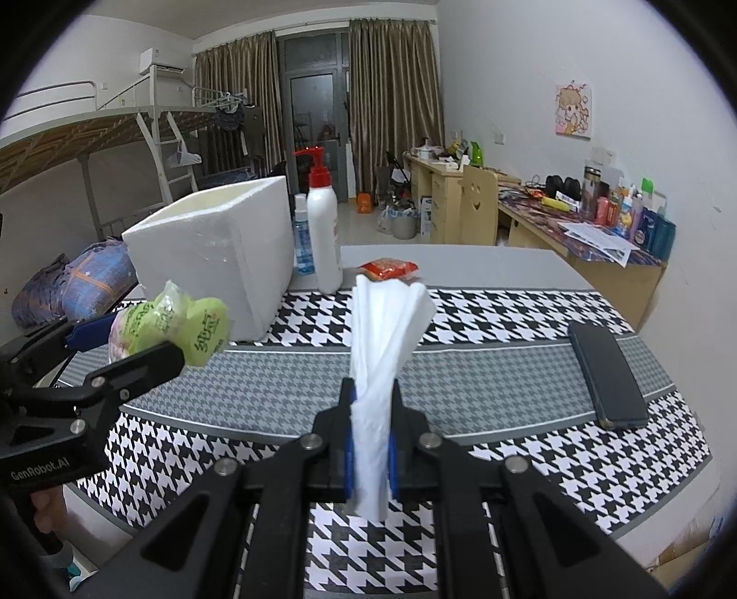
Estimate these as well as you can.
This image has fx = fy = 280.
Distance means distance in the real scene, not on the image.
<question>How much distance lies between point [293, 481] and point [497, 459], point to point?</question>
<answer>19.1 centimetres</answer>
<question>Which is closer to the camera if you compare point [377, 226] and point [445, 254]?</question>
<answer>Point [445, 254]</answer>
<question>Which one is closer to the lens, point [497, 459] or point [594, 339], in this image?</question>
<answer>Point [497, 459]</answer>
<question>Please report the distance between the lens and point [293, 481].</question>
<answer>6.2 centimetres</answer>
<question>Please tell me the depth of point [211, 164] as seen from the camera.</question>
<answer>313.5 centimetres</answer>
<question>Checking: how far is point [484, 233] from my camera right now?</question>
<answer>105.6 centimetres</answer>
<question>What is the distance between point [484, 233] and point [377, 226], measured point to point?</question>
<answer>196.2 centimetres</answer>
